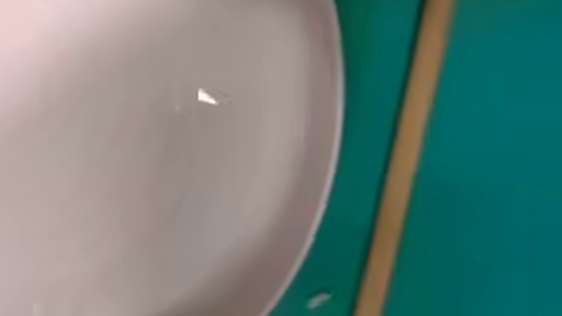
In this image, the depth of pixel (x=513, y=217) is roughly 18.3 centimetres.
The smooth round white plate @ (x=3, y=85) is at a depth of 17.7 centimetres.
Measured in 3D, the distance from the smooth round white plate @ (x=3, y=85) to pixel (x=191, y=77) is 5.4 centimetres.
